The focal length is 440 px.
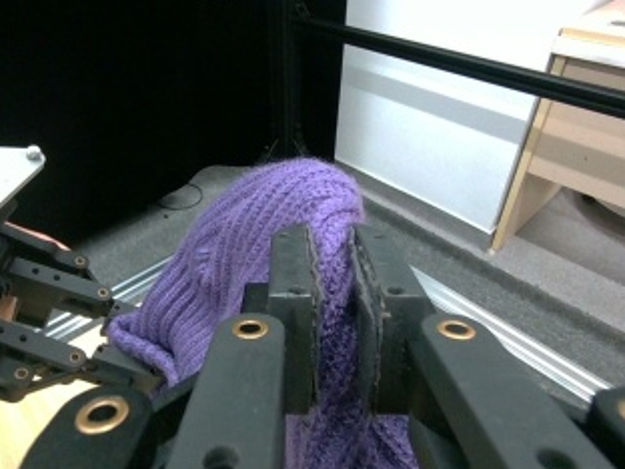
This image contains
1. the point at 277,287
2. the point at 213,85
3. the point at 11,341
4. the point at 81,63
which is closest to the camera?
the point at 277,287

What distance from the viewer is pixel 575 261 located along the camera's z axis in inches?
58.45

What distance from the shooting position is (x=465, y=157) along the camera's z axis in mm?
1440

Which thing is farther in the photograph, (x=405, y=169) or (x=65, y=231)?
(x=405, y=169)

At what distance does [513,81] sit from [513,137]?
41.5 cm

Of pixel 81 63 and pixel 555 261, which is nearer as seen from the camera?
pixel 81 63

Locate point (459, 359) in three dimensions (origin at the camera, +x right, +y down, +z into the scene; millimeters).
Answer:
(21, 18, 64)

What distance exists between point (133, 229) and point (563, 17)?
1523mm

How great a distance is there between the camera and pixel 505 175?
53.99 inches

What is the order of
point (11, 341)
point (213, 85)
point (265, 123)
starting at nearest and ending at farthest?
point (11, 341) < point (213, 85) < point (265, 123)

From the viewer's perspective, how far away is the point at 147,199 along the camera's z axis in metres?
1.65

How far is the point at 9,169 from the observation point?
0.533ft

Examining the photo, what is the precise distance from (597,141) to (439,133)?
0.45 m

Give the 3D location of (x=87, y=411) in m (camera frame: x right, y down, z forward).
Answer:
(-0.029, 0.023, 0.055)

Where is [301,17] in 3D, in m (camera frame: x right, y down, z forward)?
(-0.033, -0.625, 1.243)

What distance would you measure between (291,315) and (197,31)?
1573 mm

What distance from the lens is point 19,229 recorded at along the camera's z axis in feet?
0.70

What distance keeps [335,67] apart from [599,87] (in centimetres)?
68.2

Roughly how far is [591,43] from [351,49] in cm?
75.0

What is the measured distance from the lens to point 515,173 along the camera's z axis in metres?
1.36

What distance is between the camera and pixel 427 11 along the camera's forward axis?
1.31 meters

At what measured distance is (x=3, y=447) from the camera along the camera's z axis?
41.5 centimetres

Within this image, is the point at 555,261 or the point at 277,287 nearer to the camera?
the point at 277,287
